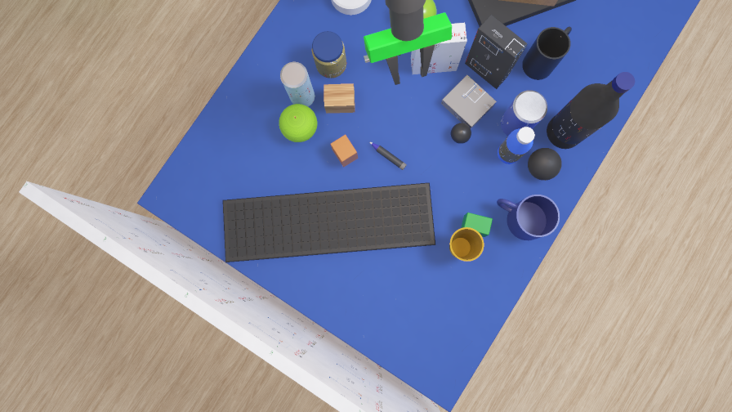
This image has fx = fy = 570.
Quick check: how far is the can at <297, 83> from the spot at <430, 123>? Round it. Answer: 30 centimeters
Ranking the mug at <550, 47> and the spot at <43, 270> by distance from the camera, which comes out farther? Answer: The spot at <43, 270>
What's the depth of the marker at <389, 156> in this frame? Round it. Answer: 119 centimeters
distance from the mug at <550, 47> to the marker at <389, 156>? Round it. Answer: 41 centimeters
What's the camera depth reading for the ball at <461, 133>? Round it. Answer: 117 centimeters
